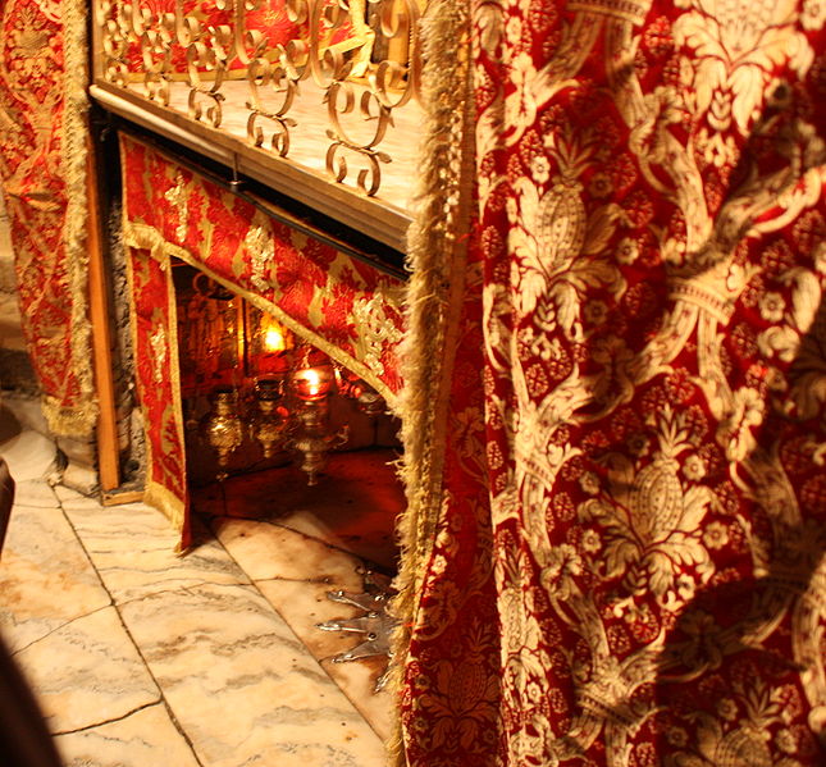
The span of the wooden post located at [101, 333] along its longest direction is 0.91 m.
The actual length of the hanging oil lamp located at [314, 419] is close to 0.30 m.
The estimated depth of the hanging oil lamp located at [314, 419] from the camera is 3.65 m.
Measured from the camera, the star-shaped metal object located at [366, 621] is 3.34 m away.
